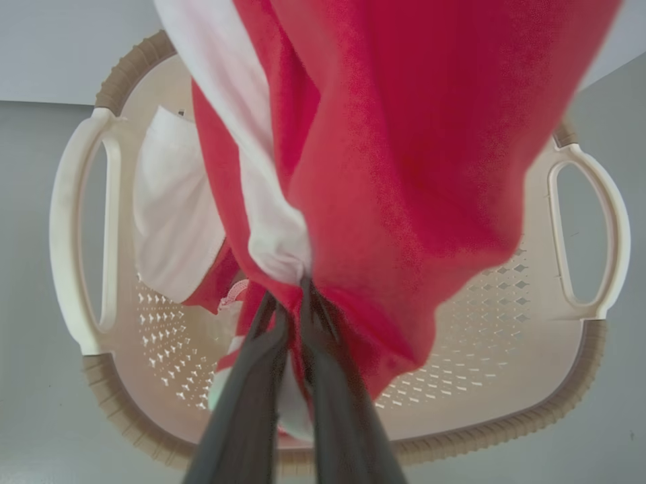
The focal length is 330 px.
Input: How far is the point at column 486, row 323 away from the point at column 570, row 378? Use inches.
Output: 2.3 in.
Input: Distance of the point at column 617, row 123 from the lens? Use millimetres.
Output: 503 mm.
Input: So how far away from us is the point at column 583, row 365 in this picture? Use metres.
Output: 0.176 m.
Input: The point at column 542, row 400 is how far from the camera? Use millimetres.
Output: 172 mm.
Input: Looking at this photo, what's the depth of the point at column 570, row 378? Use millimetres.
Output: 175 mm.
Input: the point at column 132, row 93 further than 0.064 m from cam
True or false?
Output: True.
